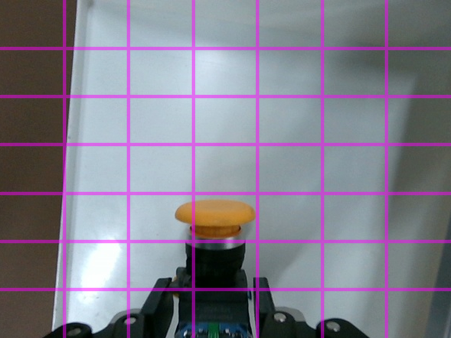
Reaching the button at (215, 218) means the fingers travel 0 cm right, 5 cm up and 2 cm back.
